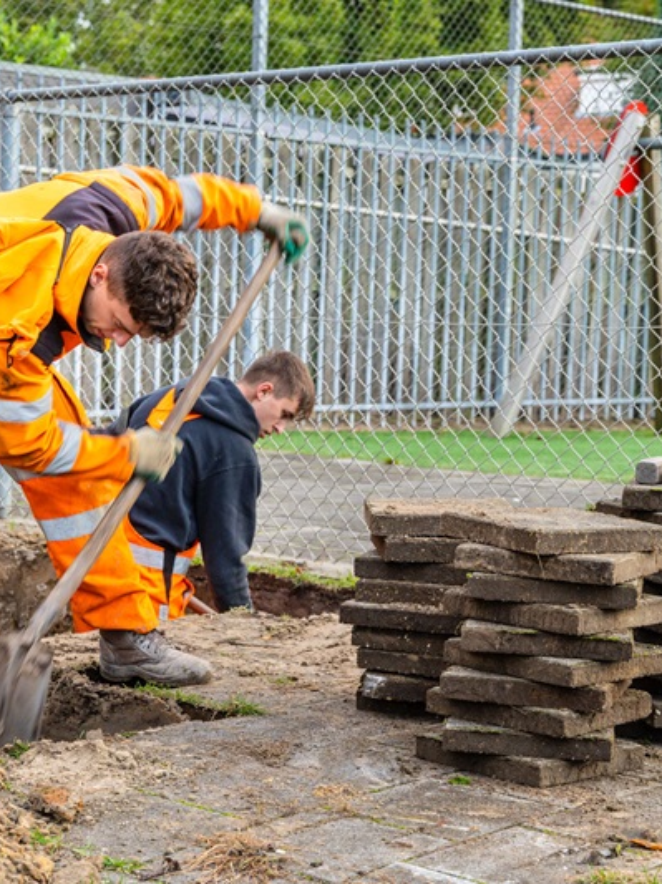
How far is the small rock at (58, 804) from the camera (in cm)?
378.9
